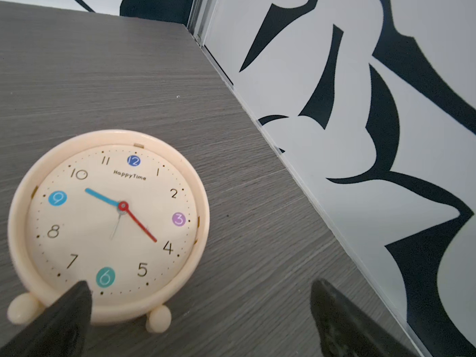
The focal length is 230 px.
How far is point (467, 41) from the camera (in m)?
0.187
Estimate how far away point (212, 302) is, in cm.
16.5
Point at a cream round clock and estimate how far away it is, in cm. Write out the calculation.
Location: (110, 222)
Endpoints: (102, 323), (114, 129)
Size in pixels = √((114 - 102)² + (323 - 129)²) = 194 px
True size ≈ 11.8 cm
Depth = focal length × true size / size in pixels = 230 × 11.8 / 194 = 14.0 cm
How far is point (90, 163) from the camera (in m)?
0.162
